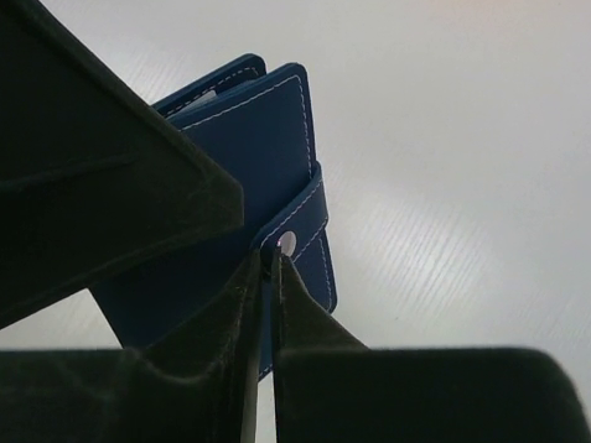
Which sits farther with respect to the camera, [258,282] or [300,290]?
[258,282]

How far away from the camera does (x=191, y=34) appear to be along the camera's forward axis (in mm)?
370

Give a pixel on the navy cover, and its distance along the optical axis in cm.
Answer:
[260, 152], 13.6 cm

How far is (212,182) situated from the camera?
4.71 inches

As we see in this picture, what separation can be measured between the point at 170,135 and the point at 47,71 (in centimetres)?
2.8

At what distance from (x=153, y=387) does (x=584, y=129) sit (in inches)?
17.48

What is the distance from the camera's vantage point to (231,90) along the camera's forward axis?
0.422ft

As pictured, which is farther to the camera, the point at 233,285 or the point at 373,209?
the point at 373,209

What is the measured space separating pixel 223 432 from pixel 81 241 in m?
0.054

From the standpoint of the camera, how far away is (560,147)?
1.299ft

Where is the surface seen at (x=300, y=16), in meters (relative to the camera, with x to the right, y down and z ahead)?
(0.004, -0.162, 0.377)

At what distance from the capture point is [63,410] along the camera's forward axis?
0.106 feet

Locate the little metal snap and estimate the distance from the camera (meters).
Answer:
[286,239], 0.152 meters

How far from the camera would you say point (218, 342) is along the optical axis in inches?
3.31

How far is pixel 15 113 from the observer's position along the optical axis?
0.279 feet

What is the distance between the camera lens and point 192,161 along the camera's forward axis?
0.114 metres

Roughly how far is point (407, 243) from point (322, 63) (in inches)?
6.15

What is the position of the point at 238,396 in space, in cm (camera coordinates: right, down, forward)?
(-1.0, 3.2, 8.9)

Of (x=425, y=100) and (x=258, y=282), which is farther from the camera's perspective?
(x=425, y=100)
